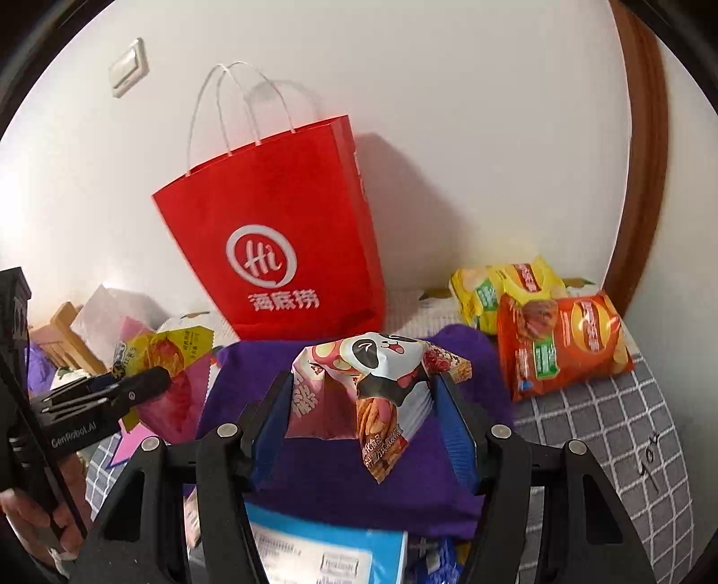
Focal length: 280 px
Along the camera's viewing axis, the panda snack bag @ column 373, row 387 is 9.4 cm out.
The distance from the orange chip bag @ column 561, row 346 to the yellow chip bag @ column 503, row 288 is 10.8 cm.
From where the picture was taken, point column 580, row 361 is about 23.2 cm away.
Comparing how far the orange chip bag @ column 561, row 346 and the yellow chip bag @ column 503, row 288 are from the camera, the farther is the yellow chip bag.
Along the camera's viewing axis, point column 414, row 444 is 25.1 cm out.
From the viewpoint of this photo, point column 162, row 247 is 41.5 cm away.
The camera is separated from point column 190, row 481 by 5.6 cm.
The estimated depth of point column 439, row 504 from the camera is 19.8 cm.
